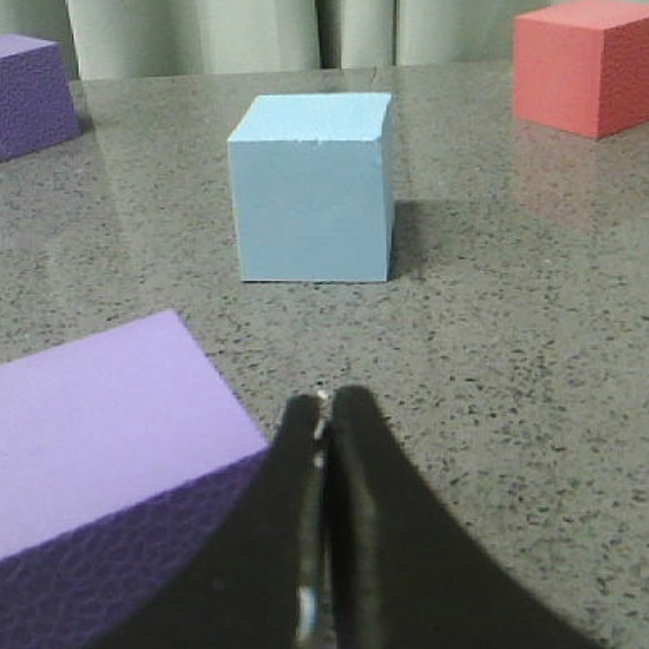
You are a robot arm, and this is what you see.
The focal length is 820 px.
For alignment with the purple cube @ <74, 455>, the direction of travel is left.
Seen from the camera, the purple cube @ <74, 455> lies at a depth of 15.7 centimeters.
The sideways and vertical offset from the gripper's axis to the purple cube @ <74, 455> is 5.1 centimeters to the left and 2.5 centimeters down.
